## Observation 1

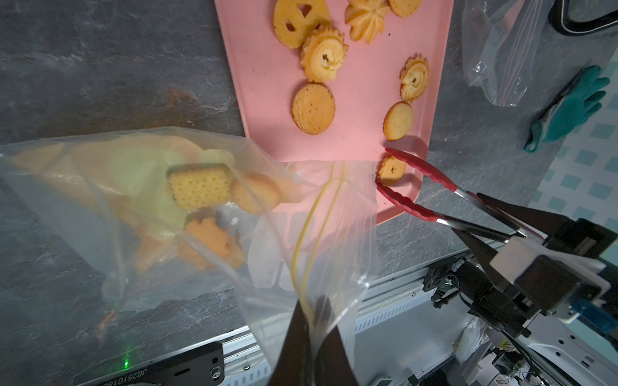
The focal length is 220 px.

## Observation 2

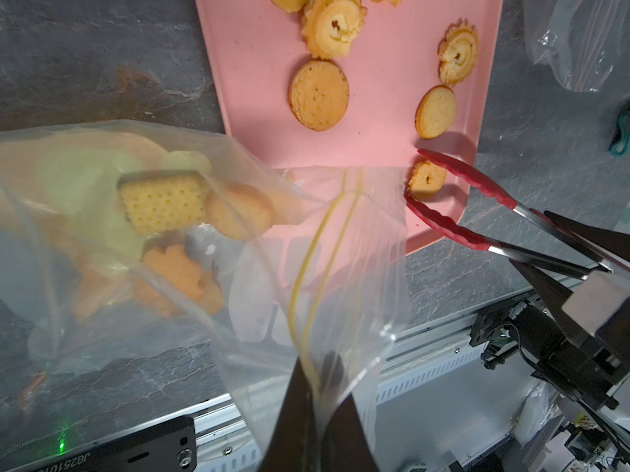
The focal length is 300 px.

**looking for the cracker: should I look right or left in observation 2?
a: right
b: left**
b

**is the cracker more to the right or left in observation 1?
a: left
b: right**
a

